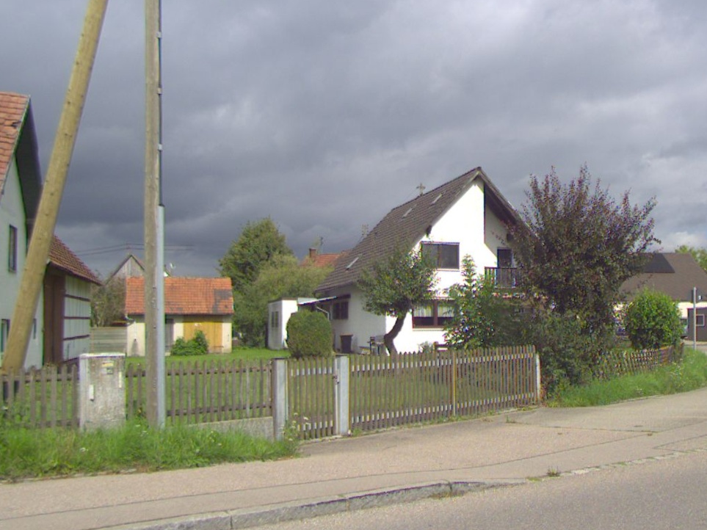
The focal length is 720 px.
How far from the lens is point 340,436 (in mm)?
10528

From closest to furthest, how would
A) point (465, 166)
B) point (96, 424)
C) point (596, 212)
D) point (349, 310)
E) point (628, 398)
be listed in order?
point (96, 424) < point (628, 398) < point (596, 212) < point (465, 166) < point (349, 310)

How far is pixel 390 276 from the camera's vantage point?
19.9 m

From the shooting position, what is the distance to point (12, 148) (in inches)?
853

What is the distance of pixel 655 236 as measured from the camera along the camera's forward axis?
1580 cm

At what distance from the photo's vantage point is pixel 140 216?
9217 mm

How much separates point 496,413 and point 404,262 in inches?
347

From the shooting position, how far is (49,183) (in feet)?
30.2

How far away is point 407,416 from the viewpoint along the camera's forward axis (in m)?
12.2

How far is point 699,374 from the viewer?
738 inches

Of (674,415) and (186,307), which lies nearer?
(674,415)

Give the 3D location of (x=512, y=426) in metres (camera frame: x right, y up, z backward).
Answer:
(2.33, -2.25, -10.26)

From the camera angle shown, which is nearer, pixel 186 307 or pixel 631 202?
pixel 631 202

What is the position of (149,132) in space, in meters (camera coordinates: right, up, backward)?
(-2.52, 1.57, -9.34)

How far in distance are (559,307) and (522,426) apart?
6.25 m

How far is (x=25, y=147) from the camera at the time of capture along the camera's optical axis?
21695 mm

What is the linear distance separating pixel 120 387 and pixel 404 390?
513 centimetres

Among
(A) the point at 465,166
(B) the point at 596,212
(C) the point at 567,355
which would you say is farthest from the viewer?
(A) the point at 465,166

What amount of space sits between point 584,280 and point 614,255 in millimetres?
870

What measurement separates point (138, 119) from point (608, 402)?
9.35m

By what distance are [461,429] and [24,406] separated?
5.70 metres

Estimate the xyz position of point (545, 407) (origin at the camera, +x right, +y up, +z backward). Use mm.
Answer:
(3491, -2484, -12791)

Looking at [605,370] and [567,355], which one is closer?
[567,355]
